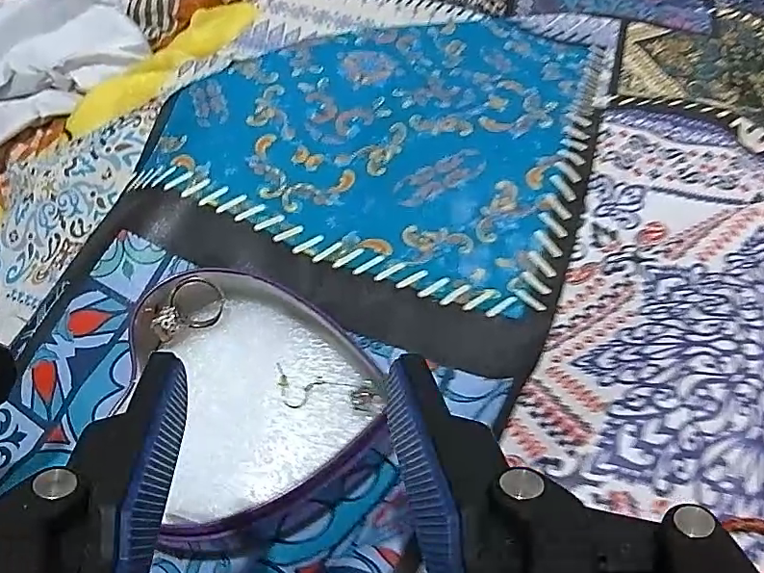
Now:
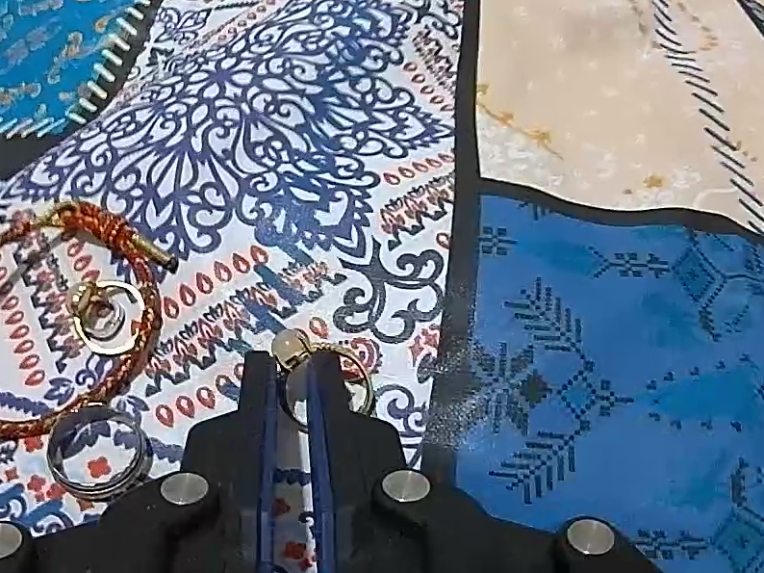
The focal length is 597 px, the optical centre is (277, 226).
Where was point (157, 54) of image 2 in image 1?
[599, 232]
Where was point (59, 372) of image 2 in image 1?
out of view
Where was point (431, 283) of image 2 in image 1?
out of view
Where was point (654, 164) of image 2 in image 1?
out of view
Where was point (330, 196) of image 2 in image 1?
out of view
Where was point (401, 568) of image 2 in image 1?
on the gripper
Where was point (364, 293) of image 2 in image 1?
out of view
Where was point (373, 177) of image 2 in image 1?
out of view
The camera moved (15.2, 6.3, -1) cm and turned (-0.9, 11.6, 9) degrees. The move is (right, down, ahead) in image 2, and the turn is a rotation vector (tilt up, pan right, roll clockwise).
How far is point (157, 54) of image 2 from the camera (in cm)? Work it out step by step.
Same point in image 1: (599, 232)
Lens distortion: too large to triangulate
Depth ≈ 27.9 cm
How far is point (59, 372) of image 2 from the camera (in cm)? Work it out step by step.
Same point in image 1: out of view, so can't triangulate
Depth ≈ 13.6 cm
